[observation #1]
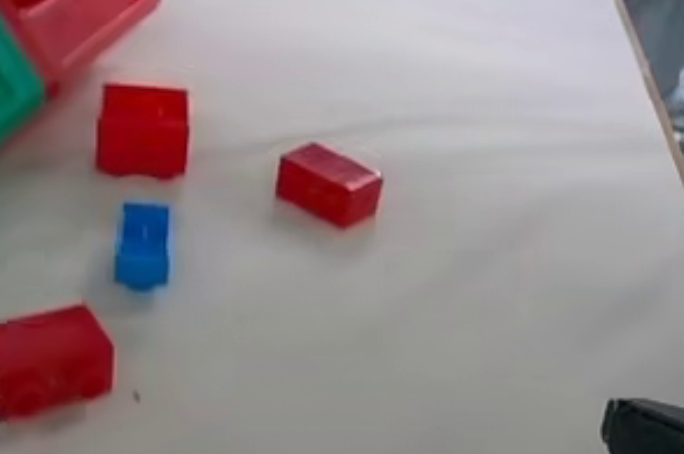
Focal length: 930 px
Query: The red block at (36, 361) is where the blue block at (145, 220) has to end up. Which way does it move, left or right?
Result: left
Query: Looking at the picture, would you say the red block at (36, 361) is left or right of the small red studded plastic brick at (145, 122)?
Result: left
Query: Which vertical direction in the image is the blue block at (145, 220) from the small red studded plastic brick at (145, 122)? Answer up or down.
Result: down
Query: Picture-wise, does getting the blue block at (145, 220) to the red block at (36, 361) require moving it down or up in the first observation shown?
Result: down
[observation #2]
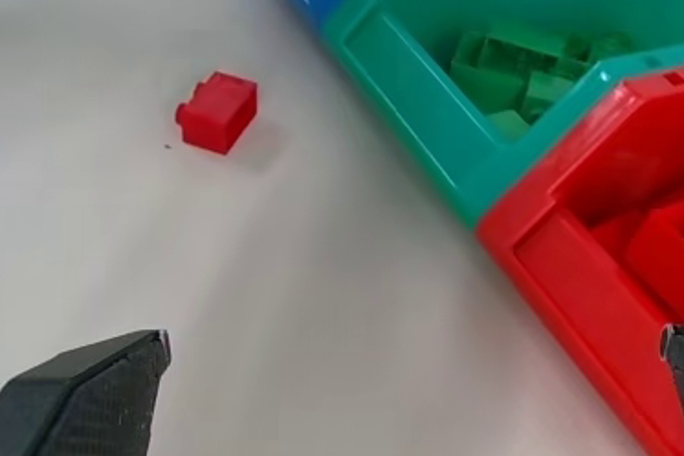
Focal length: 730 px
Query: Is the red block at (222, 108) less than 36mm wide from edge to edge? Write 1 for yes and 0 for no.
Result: 1
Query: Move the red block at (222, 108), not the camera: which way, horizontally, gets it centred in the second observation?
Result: right
